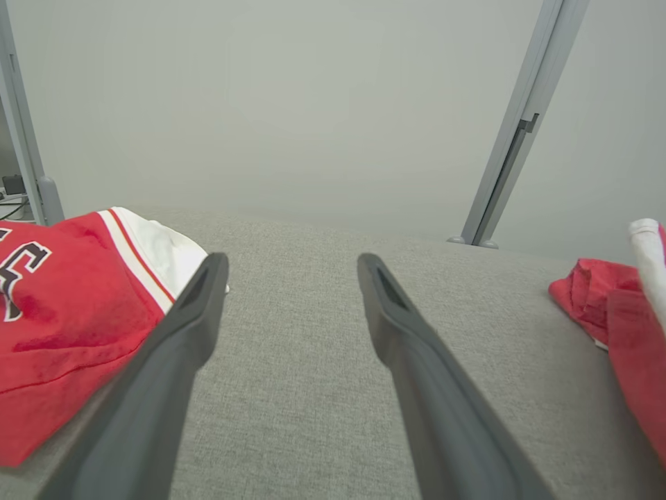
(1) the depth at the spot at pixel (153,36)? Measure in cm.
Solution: About 59 cm.
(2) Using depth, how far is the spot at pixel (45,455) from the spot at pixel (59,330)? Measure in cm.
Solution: About 7 cm.
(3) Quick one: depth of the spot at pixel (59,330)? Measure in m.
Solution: About 0.17 m.
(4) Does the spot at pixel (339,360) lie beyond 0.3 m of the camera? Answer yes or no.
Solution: No.
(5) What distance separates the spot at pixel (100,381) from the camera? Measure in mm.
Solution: About 182 mm.
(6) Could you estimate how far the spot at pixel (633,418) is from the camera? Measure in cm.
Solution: About 23 cm.
